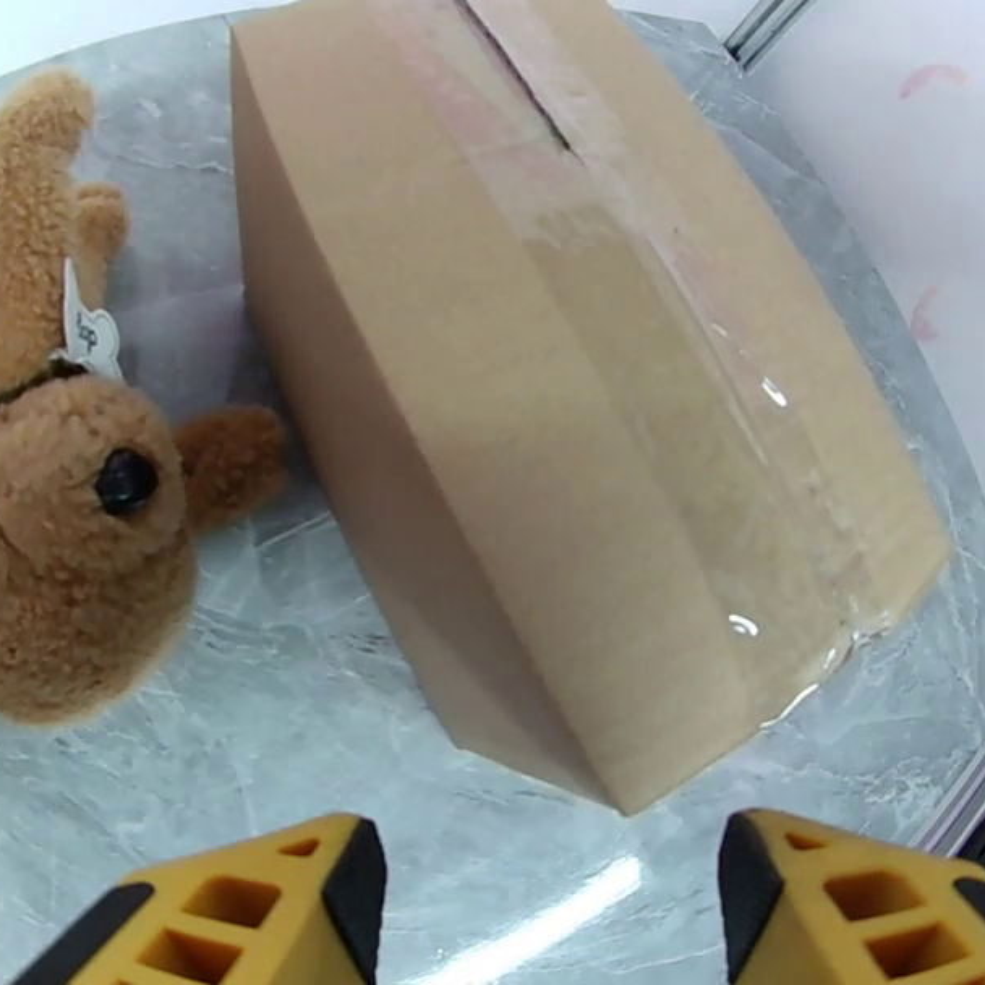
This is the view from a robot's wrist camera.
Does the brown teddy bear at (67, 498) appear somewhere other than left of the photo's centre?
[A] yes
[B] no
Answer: [B]
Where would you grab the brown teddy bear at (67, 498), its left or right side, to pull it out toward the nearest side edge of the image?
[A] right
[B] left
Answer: [B]
